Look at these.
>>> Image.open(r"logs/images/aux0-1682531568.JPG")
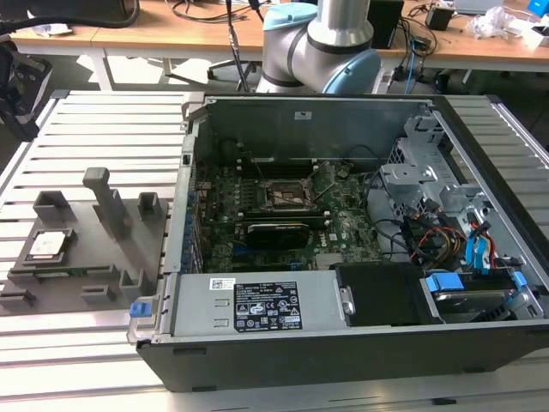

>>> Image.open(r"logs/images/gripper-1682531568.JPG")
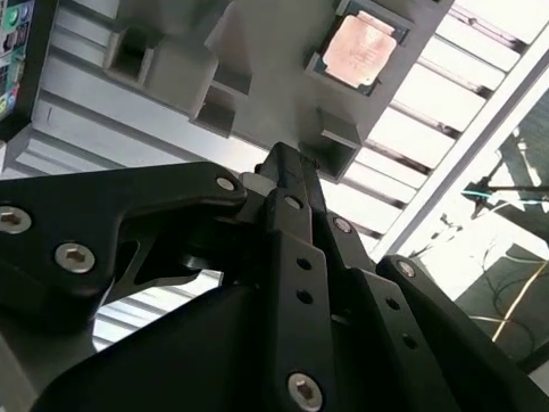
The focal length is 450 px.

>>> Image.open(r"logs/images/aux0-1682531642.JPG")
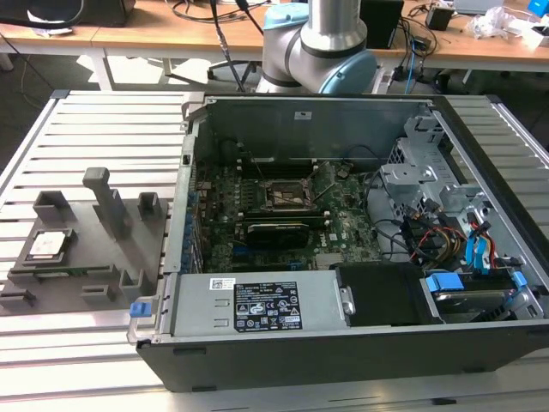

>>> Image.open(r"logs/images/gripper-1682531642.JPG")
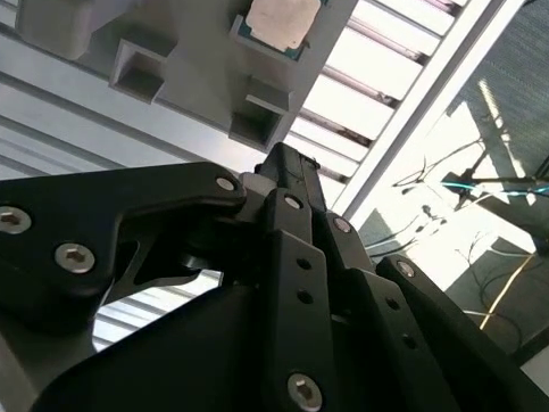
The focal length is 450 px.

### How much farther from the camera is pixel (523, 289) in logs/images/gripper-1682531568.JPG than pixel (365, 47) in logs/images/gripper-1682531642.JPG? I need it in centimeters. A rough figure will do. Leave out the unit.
112

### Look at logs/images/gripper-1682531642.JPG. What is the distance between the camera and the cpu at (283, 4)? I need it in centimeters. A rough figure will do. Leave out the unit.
30

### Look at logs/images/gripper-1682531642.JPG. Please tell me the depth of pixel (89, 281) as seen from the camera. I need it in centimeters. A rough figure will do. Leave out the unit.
7

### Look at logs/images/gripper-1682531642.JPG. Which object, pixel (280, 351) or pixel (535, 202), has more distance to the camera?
pixel (535, 202)

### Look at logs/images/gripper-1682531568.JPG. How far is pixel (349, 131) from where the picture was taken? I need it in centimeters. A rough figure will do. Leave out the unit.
35

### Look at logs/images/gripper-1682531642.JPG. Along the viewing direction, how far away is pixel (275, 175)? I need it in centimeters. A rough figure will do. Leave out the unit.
15

